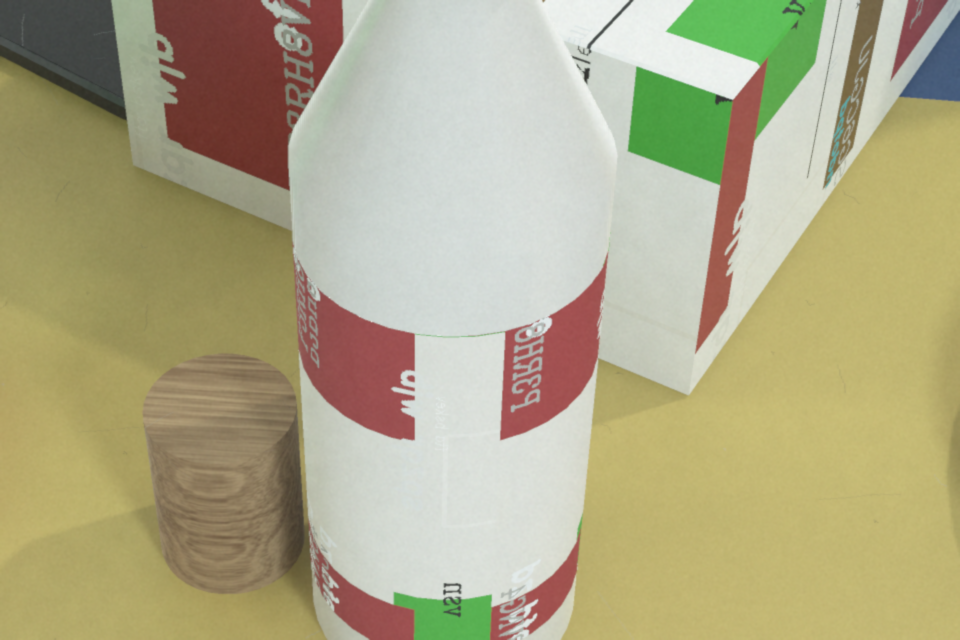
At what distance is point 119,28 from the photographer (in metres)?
0.52

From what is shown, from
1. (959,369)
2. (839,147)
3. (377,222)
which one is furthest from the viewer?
(839,147)

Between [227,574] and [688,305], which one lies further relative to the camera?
[688,305]

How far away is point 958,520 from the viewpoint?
465 millimetres

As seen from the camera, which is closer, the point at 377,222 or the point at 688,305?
the point at 377,222

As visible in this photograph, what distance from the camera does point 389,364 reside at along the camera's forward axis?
351 millimetres

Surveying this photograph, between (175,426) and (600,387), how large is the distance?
0.13 metres

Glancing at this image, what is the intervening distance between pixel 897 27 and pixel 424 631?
0.26m

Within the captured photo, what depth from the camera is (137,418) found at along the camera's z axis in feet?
1.59

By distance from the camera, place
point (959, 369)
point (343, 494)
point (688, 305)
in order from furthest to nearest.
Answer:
point (959, 369), point (688, 305), point (343, 494)

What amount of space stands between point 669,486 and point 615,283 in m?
0.06

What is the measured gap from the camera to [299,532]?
1.465 feet

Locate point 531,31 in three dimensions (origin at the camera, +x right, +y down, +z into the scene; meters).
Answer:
(0.009, -0.051, 0.325)

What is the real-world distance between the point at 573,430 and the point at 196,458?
8.9cm

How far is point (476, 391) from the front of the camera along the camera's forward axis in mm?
354

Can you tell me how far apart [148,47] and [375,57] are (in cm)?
21.3

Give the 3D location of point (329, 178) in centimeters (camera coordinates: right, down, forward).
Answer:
(-2.8, -2.6, 33.6)

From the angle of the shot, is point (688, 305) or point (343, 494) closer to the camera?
point (343, 494)

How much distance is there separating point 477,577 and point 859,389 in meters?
0.15

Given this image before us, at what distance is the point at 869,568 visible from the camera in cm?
45.3

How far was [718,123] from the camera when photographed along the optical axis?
433 millimetres

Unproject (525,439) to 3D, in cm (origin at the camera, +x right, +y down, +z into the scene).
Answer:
(0.9, 2.4, 36.9)

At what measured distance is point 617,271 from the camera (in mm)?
480
